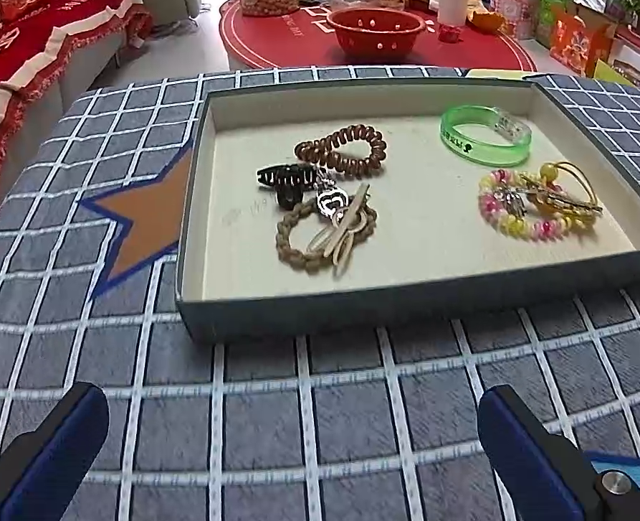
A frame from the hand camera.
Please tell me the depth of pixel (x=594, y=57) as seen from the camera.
173.0 cm

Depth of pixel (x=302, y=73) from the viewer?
42.1 cm

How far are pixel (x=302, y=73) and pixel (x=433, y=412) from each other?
35.7 cm

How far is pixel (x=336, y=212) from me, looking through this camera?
25.1 cm

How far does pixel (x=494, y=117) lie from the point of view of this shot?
33.6 cm

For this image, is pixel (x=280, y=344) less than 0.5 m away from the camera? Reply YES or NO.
YES

